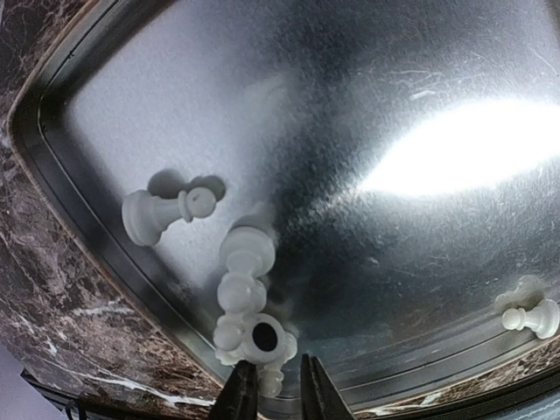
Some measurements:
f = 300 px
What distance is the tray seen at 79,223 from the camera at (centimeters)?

Roughly 9.6 centimetres.

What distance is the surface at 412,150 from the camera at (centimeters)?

Roughly 6.8 centimetres.

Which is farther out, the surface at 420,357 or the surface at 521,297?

The surface at 420,357.

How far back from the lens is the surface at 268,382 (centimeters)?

Roughly 8.4 centimetres.

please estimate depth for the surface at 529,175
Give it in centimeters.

Roughly 6.4 centimetres.

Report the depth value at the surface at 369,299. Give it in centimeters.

Roughly 9.2 centimetres.

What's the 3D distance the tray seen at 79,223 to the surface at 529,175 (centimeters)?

Roughly 15.0 centimetres.

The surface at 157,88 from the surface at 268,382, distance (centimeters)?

Roughly 9.1 centimetres.

